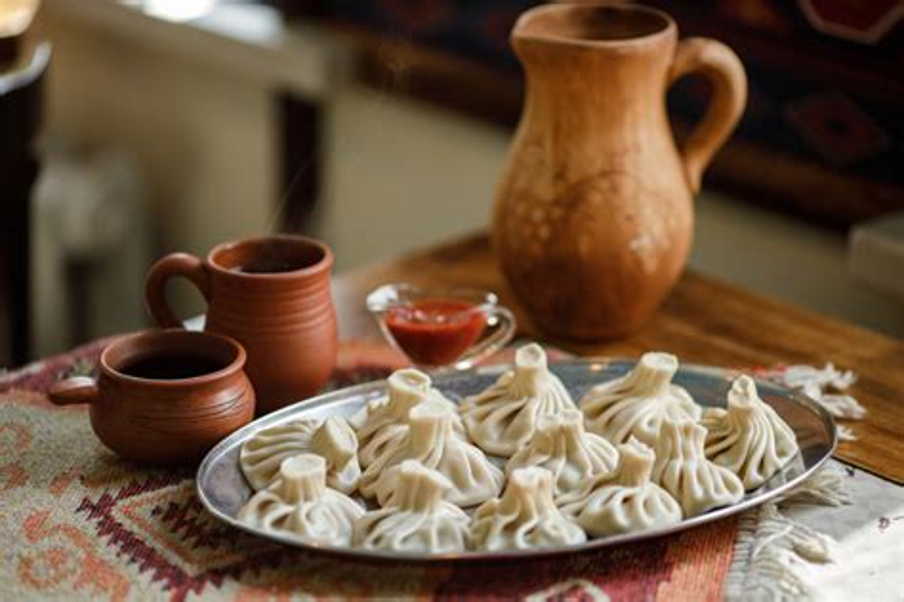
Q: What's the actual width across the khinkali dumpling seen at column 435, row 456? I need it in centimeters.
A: Looks like 7.4 cm.
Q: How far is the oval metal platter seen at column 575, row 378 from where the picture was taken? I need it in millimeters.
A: Roughly 1524 mm.
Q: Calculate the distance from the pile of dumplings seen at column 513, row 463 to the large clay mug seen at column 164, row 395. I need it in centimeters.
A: My estimate is 22.6 cm.
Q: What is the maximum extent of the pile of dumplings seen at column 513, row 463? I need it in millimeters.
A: Around 343 mm long.
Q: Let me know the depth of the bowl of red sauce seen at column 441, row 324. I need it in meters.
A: The depth is 1.559 m.
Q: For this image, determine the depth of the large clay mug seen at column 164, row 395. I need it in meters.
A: 1.377 m.
